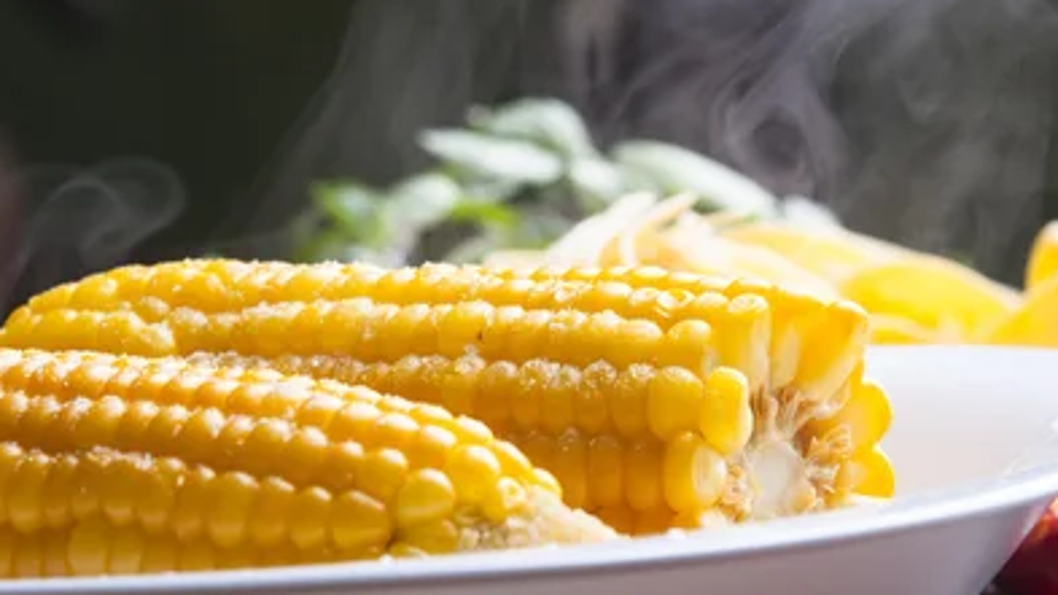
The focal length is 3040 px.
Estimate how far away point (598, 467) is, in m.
0.510
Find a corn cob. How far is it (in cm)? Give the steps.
Pixel: (542, 367)
Edge pixels: (17, 310), (881, 424)
Apparent span = √((881 - 17)² + (424 - 310)²) = 871 px
Physical span ≈ 15.0 cm
Distance = focal length · physical span / apparent span = 3040 · 15.0 / 871 = 52.4 cm
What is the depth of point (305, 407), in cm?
47.5
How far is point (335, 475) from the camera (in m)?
0.462
